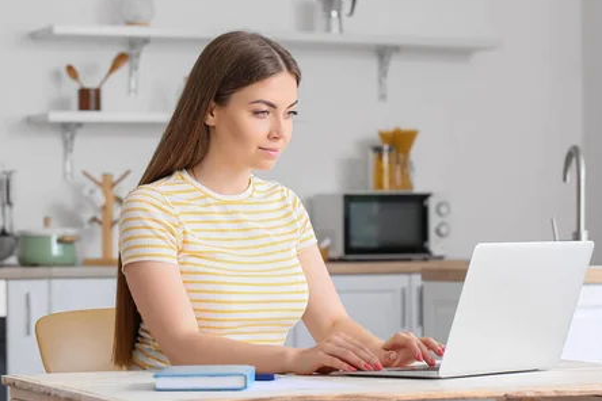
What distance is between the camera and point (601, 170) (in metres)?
5.49

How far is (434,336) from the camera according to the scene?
3700 mm

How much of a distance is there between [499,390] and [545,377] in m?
0.20

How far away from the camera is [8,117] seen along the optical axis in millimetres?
4862

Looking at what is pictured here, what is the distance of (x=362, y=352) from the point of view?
6.52 feet

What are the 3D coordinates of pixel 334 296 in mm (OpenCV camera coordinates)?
(58, 167, 2386)

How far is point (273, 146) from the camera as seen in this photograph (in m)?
2.21

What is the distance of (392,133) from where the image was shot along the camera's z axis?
5.25m

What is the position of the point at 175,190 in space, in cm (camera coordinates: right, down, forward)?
(-20, -2, 222)

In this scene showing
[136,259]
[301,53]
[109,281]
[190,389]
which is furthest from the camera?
[301,53]

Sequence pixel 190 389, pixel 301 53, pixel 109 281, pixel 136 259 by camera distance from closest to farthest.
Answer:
pixel 190 389
pixel 136 259
pixel 109 281
pixel 301 53

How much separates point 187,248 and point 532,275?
1.81 ft

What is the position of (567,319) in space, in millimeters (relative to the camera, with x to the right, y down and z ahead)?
(409, 182, 2096)

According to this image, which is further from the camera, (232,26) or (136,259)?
(232,26)

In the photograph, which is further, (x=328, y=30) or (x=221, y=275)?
(x=328, y=30)

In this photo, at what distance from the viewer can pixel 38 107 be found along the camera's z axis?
488cm

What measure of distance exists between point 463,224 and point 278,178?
2.63 ft

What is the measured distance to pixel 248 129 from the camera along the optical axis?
2.20 metres

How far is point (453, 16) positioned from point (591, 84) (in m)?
0.65

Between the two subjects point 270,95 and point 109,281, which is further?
point 109,281

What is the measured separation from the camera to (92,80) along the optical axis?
16.3 ft

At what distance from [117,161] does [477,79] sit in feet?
5.01

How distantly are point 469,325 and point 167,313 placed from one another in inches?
18.2
